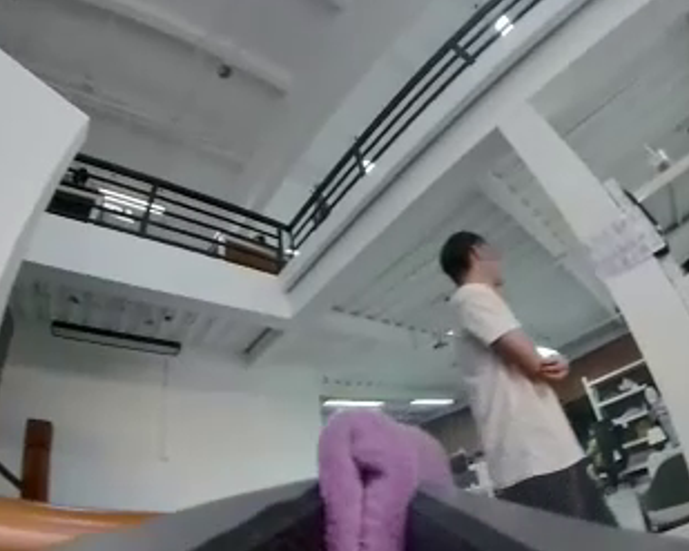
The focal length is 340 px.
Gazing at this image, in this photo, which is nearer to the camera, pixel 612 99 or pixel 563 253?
pixel 612 99

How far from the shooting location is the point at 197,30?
3.53m

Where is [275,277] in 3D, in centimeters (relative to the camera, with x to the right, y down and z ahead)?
(-61.5, 1.4, 296.9)

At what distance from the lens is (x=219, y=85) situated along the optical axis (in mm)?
4162

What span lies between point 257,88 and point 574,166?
13.918ft

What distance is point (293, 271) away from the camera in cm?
285.0

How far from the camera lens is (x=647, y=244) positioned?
3.115 feet

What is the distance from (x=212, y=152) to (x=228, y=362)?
10.708ft

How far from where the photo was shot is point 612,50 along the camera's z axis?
4.150 feet

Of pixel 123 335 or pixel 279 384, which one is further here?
pixel 279 384

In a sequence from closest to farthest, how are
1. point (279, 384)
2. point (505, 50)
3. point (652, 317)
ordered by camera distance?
point (652, 317) → point (505, 50) → point (279, 384)

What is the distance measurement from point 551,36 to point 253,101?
394.5 cm

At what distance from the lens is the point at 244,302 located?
2.61 metres

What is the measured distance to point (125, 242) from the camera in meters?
2.23

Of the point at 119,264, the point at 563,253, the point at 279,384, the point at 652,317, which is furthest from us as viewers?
the point at 279,384

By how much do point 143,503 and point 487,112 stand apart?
3758mm

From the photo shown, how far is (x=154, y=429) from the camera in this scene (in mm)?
2632

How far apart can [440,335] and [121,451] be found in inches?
147.66

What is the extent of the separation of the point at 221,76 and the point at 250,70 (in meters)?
0.37

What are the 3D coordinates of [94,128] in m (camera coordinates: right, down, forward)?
(-3.612, -2.240, 4.177)

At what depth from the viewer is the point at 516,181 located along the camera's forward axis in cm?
227.3

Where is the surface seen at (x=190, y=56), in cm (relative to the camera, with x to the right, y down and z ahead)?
(-194.3, -282.9, 379.7)
